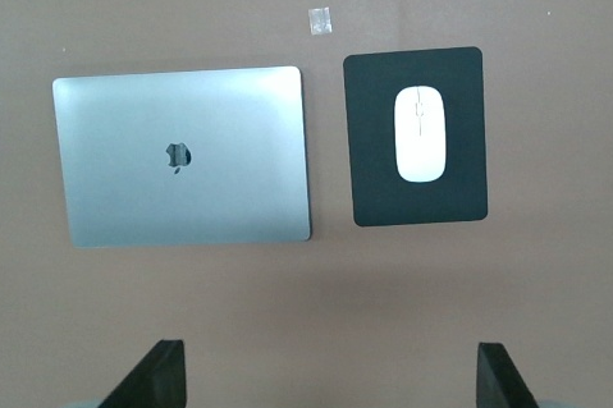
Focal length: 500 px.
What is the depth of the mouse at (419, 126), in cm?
60.0
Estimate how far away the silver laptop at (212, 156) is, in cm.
62.6
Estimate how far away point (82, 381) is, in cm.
65.2
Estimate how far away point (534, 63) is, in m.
0.577
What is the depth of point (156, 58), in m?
0.593
